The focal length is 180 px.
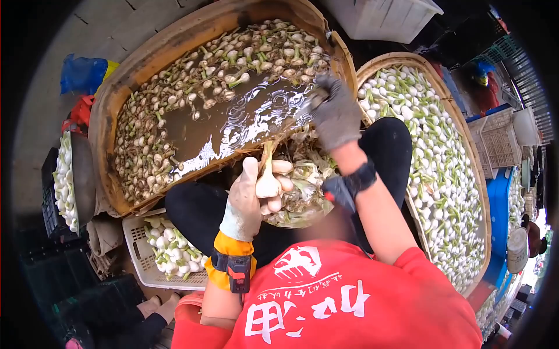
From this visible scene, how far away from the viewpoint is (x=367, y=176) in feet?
0.847

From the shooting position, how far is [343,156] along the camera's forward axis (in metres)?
0.267

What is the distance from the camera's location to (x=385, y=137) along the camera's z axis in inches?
13.33

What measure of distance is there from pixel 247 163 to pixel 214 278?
0.680ft

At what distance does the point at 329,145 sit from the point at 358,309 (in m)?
0.241

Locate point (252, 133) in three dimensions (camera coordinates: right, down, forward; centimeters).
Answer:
(-11.1, -17.6, 59.2)

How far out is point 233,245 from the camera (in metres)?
0.270

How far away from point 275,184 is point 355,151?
0.139 meters

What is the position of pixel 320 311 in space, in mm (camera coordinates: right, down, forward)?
(47, 165, 189)

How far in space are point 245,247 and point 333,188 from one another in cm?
17.5

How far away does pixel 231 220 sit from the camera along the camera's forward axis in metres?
0.266

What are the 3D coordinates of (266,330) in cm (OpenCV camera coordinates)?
(-2.2, 17.2, 16.1)

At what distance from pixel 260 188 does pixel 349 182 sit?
143mm

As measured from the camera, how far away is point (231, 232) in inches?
10.48

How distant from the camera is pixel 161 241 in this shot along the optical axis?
0.652m

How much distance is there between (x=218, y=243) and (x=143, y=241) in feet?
2.491

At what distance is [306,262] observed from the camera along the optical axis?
0.929 ft

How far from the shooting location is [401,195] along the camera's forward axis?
0.377 m

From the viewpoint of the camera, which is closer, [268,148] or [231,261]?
[231,261]
